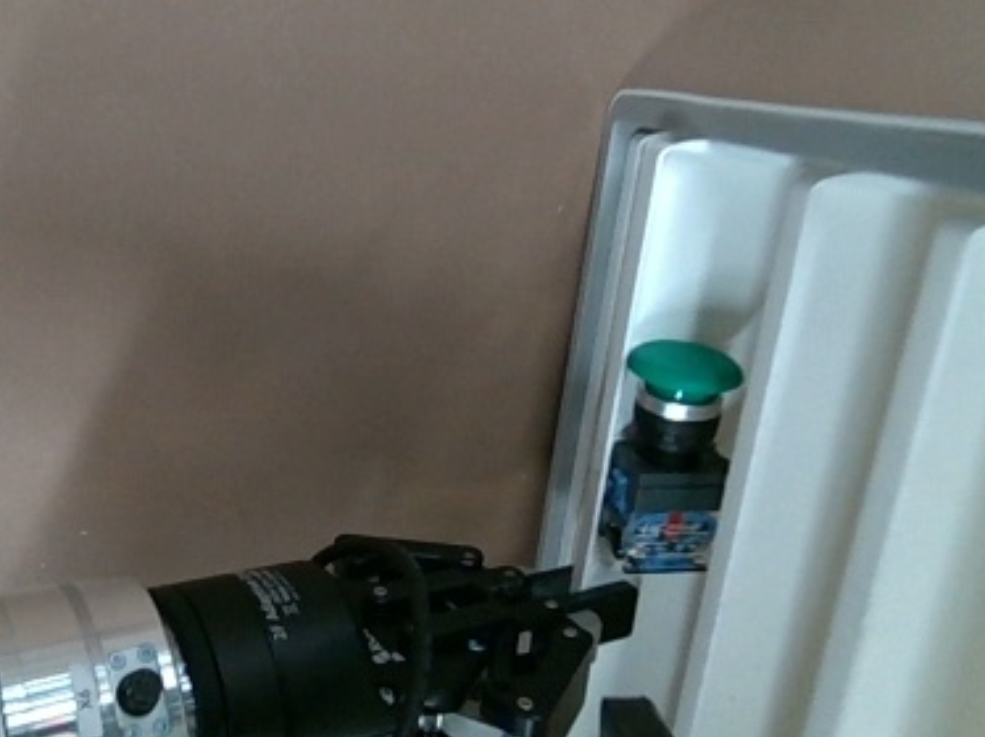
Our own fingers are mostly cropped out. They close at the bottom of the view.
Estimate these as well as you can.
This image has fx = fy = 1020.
Q: Based on the hand-eye camera, up or down to aim at the pulled-out drawer at (891, 398)?
A: up
Q: How much should the claw move across and up or down to aim at the green button at (672, 459), in cm? Leave out the unit. Positive means right and up.
A: (11.4, 0.3)
Q: Which way should I jog the tool to line it up with the pulled-out drawer at (891, 398), left or right?
A: right
Q: Does the TCP fall short of the pulled-out drawer at (891, 398) after 20 cm along its heading?
A: No.
Q: In this picture, how far from the camera is the green button at (672, 459), in cm? Leave out the unit.
A: 33.8
